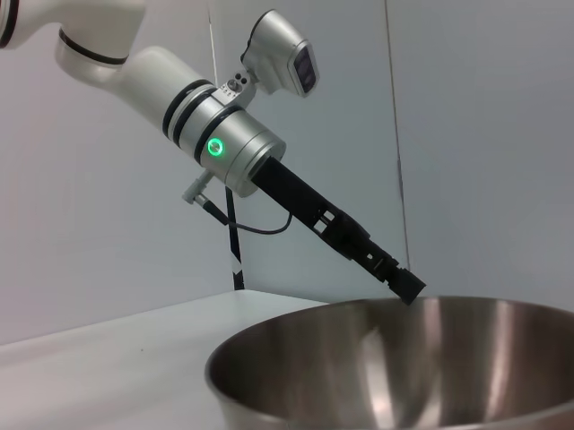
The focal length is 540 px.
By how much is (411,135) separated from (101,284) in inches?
21.69

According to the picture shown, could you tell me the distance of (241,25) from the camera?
0.892m

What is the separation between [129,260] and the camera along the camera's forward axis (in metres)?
0.915

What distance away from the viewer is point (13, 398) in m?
0.586

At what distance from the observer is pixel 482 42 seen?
1.865ft

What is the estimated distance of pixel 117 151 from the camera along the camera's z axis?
895 mm

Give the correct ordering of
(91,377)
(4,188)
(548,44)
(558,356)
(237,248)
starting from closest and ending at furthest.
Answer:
1. (558,356)
2. (548,44)
3. (91,377)
4. (4,188)
5. (237,248)

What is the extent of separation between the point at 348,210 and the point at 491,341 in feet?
1.278

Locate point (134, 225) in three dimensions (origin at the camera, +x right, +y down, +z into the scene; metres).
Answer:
(-0.267, 0.015, 0.916)

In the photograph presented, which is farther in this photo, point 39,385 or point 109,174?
point 109,174

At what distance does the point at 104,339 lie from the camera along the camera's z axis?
783 mm

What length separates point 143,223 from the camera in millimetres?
925

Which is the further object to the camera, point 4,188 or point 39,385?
point 4,188

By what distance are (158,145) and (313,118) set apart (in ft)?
0.977

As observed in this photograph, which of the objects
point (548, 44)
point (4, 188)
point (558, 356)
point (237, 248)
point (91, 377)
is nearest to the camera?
point (558, 356)

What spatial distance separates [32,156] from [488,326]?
706 mm

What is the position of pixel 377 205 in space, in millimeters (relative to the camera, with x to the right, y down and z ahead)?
(112, -14, 721)

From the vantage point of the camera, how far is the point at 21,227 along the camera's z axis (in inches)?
32.35

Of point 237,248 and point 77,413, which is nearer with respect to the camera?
point 77,413

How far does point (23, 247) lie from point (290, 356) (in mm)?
583

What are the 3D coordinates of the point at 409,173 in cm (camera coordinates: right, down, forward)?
(14.4, -5.3, 67.1)

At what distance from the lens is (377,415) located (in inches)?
16.17

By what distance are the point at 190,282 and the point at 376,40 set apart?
0.537 meters
